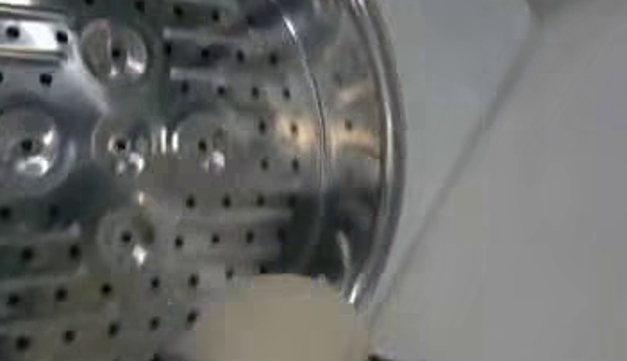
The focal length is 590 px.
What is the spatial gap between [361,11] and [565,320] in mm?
311

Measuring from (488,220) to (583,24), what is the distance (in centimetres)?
30.1

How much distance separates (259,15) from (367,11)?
72 mm

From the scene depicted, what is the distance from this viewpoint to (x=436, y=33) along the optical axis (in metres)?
0.71

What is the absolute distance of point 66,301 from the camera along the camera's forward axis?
30.9 centimetres

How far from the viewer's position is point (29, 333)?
296 mm

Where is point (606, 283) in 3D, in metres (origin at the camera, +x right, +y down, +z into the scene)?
(0.237, 0.084, 0.494)

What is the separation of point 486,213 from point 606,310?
0.18 meters

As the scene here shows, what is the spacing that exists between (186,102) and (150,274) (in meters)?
0.10

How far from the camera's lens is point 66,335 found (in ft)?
1.02

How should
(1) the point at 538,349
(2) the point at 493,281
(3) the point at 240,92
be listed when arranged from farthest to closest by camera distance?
(2) the point at 493,281 > (1) the point at 538,349 > (3) the point at 240,92

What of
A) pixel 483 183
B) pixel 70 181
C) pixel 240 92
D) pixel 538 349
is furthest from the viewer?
pixel 483 183

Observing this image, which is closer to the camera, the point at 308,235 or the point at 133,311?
the point at 133,311

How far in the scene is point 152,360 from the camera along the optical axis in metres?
0.33

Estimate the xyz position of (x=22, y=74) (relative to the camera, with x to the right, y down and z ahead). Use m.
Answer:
(-0.153, -0.056, 0.303)

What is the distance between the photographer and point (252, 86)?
0.38 meters

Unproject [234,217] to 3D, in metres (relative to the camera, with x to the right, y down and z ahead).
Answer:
(-0.050, 0.023, 0.364)

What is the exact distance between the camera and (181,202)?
34.9cm

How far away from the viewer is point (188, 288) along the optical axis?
0.35 metres

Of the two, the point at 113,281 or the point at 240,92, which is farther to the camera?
the point at 240,92

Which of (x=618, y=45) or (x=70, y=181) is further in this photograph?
(x=618, y=45)

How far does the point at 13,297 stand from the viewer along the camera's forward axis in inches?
11.53

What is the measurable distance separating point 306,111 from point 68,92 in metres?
0.15
